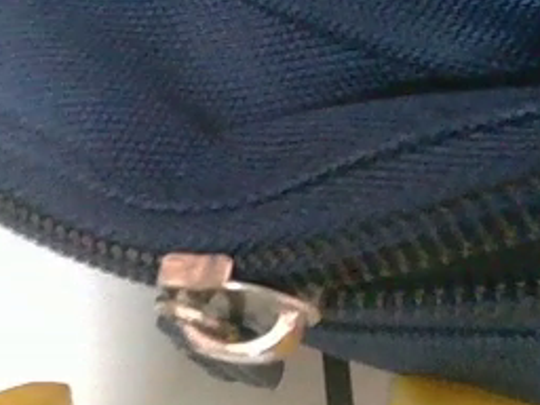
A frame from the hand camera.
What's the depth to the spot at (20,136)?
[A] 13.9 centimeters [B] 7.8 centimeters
[B]
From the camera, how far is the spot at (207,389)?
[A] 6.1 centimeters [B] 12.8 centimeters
[B]
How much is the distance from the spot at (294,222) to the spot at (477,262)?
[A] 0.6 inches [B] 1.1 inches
[A]
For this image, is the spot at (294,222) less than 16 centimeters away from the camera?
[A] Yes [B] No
[A]
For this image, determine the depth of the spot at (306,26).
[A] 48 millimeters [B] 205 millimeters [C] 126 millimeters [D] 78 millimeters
[D]
